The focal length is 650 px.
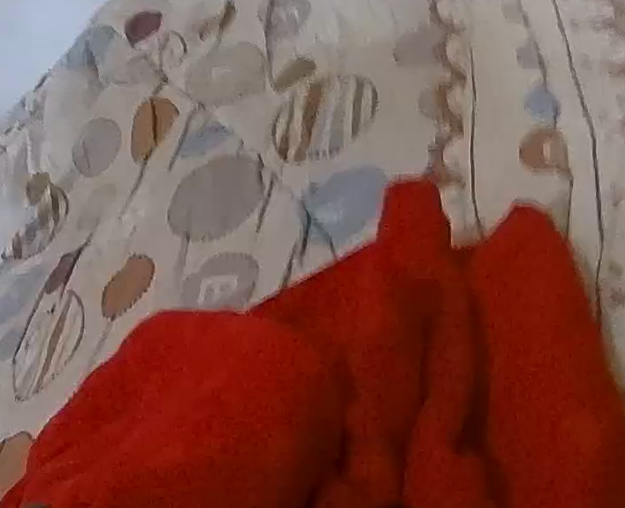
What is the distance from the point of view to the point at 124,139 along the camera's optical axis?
0.54 m

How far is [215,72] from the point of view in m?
0.52

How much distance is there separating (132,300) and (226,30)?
0.27m

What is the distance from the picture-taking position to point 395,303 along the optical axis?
0.17 m

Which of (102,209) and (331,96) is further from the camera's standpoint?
(102,209)

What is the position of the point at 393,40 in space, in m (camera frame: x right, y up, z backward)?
(0.059, 0.150, -0.446)

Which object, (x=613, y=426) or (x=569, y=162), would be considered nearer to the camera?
(x=613, y=426)

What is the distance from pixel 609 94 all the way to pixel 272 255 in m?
0.20

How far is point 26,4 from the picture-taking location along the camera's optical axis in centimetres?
134.9

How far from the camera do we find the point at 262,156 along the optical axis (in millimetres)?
430

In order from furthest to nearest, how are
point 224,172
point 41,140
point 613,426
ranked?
point 41,140
point 224,172
point 613,426

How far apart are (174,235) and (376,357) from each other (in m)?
0.28

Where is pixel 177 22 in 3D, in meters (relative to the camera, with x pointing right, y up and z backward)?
(-0.120, 0.221, -0.591)

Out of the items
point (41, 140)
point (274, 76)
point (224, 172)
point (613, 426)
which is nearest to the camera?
point (613, 426)

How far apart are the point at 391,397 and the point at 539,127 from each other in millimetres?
197

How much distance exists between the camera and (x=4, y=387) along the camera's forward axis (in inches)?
16.70

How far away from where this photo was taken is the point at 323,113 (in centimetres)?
42.9

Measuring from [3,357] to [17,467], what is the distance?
0.432 ft

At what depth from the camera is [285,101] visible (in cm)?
46.0

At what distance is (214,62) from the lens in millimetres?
524

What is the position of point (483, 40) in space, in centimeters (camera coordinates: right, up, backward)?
(10.7, 13.2, -38.4)

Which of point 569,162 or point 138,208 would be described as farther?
point 138,208
